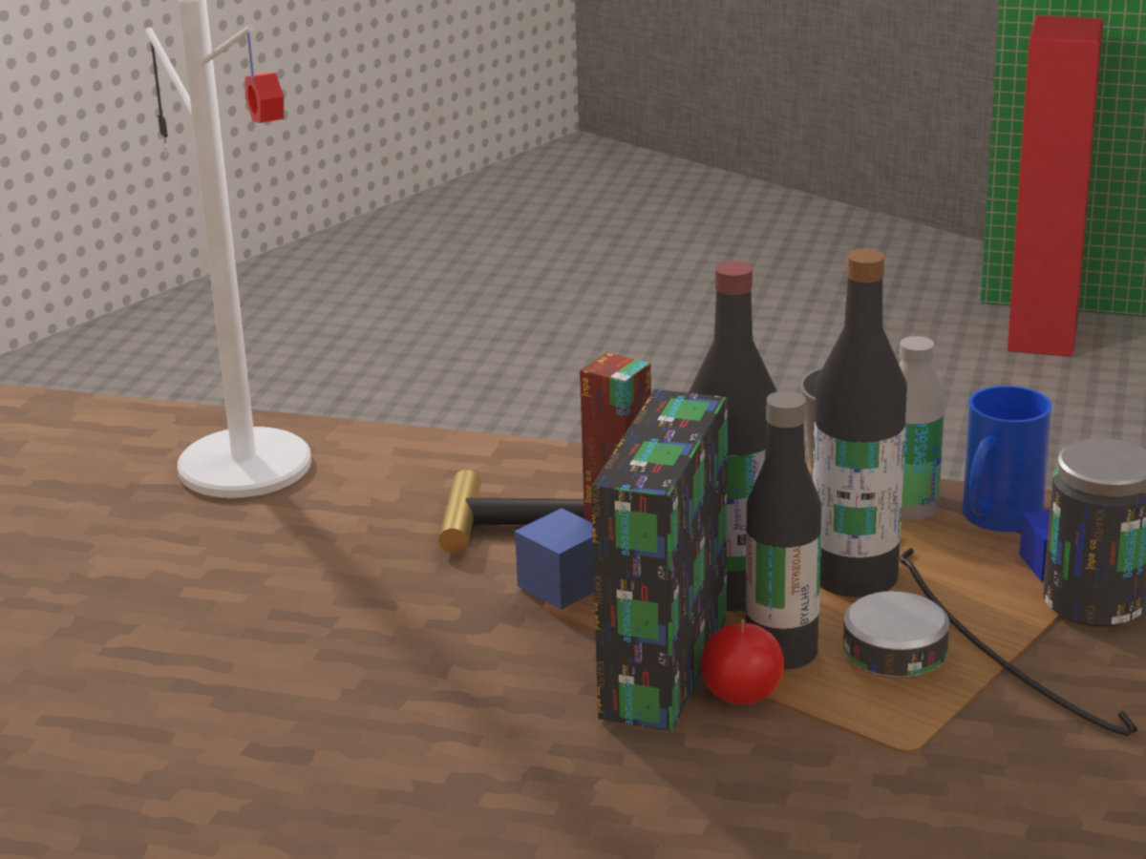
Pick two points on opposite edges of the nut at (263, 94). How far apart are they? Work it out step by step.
Physical span ≈ 3.9 cm
Opposite edges: (260, 73), (268, 121)
Span in pixels = √((268 − 260)² + (121 − 73)²) = 49 px
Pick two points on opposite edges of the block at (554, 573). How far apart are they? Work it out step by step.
Physical span ≈ 8.3 cm
Opposite edges: (553, 513), (555, 606)
Span in pixels = √((555 − 553)² + (606 − 513)²) = 93 px
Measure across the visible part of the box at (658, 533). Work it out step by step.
Physical span ≈ 27.0 cm
Opposite edges: (658, 728), (659, 389)
Span in pixels = √((659 − 658)² + (728 − 389)²) = 339 px
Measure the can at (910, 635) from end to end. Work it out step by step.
Physical span ≈ 8.4 cm
Opposite edges: (843, 635), (948, 635)
Span in pixels = 948 − 843 = 105 px
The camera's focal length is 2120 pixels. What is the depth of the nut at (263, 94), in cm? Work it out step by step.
Distance = focal length × physical span / span in pixels = 2120 × 3.9 / 49 = 168.7 cm
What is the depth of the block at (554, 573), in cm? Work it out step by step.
Distance = focal length × physical span / span in pixels = 2120 × 8.3 / 93 = 189.2 cm
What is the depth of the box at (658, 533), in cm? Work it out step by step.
Distance = focal length × physical span / span in pixels = 2120 × 27.0 / 339 = 168.8 cm
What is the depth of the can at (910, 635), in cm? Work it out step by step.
Distance = focal length × physical span / span in pixels = 2120 × 8.4 / 105 = 169.6 cm
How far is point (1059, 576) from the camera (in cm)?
176.7
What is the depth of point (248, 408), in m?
2.038
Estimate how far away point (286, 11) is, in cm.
481.7
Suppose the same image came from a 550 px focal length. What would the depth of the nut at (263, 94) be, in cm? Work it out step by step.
Distance = focal length × physical span / span in pixels = 550 × 3.9 / 49 = 43.8 cm
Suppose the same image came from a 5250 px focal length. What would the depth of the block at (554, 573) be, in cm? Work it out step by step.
Distance = focal length × physical span / span in pixels = 5250 × 8.3 / 93 = 468.5 cm
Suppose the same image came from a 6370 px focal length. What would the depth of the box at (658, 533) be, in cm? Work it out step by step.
Distance = focal length × physical span / span in pixels = 6370 × 27.0 / 339 = 507.3 cm
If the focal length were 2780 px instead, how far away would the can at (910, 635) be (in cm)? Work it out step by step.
Distance = focal length × physical span / span in pixels = 2780 × 8.4 / 105 = 222.4 cm
